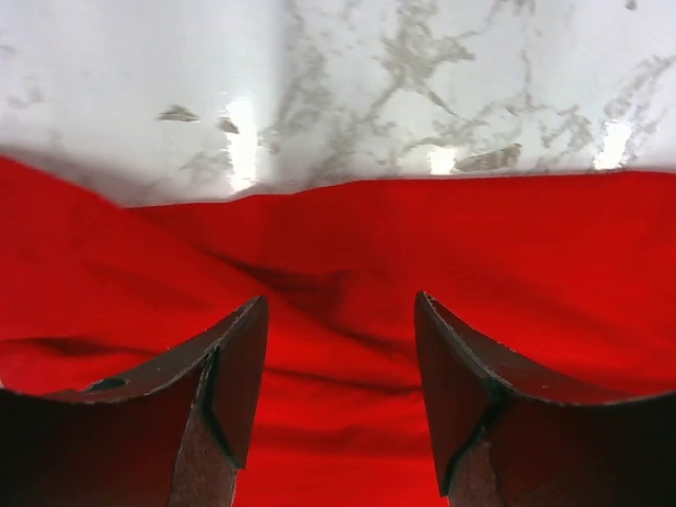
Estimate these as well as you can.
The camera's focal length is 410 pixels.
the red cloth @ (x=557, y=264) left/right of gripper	Right.
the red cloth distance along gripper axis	1.2 inches.
